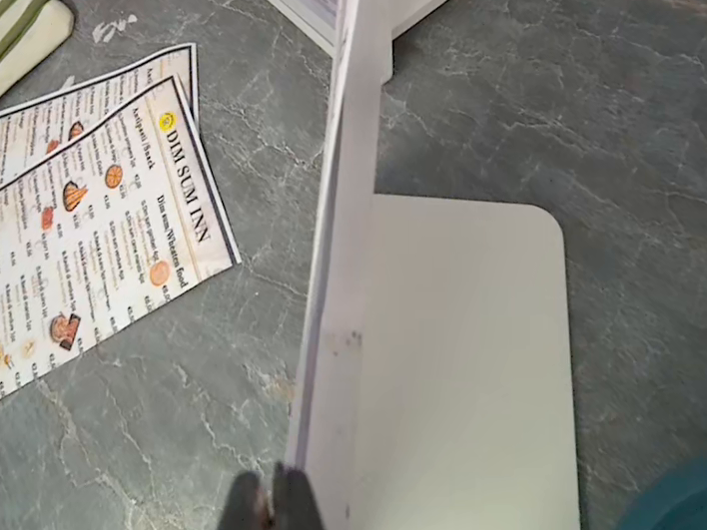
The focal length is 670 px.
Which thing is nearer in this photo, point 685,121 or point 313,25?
point 685,121

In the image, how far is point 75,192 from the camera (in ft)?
1.385

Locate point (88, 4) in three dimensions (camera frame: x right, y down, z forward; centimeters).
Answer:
(-20.6, -18.7, 47.3)

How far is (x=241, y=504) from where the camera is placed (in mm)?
91

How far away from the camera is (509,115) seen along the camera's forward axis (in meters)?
0.360

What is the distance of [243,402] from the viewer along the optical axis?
0.354m

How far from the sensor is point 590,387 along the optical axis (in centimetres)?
31.9

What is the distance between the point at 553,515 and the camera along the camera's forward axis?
0.306 metres

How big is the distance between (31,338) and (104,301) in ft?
0.175

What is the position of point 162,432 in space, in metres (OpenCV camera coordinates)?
(-0.102, 0.080, 0.361)

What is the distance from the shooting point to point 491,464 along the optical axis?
31.5 centimetres

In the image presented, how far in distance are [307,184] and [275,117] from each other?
49 millimetres

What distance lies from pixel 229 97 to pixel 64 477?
0.734 ft

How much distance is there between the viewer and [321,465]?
0.441 ft

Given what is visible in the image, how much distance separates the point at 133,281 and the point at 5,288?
0.097 m

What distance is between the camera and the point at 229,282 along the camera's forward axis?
1.229 ft

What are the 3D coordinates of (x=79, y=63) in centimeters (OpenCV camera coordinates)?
(-20.3, -13.8, 45.8)

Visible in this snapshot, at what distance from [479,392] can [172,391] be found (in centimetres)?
15.8

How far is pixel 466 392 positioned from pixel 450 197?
3.57 inches
